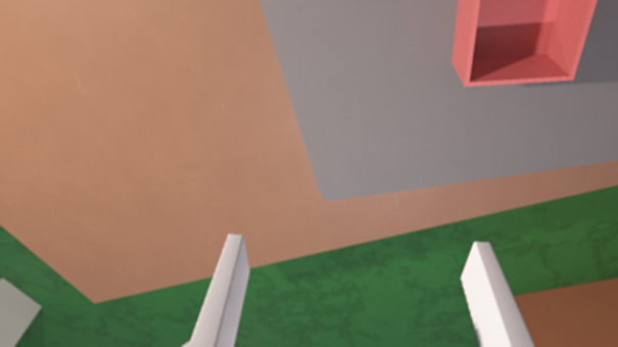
distance gripper fingertips→the point at <569, 94>?
A) 44.2 centimeters B) 76.1 centimeters
Answer: A
distance gripper fingertips→the point at <604, 62>?
A) 44.9 centimeters B) 93.6 centimeters
Answer: A
distance gripper fingertips→the bin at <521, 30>?
A) 38.6 centimeters B) 84.3 centimeters
Answer: A
distance gripper fingertips→the point at <206, 31>?
A) 271.5 centimeters B) 38.1 centimeters C) 73.3 centimeters D) 141.0 centimeters
Answer: B
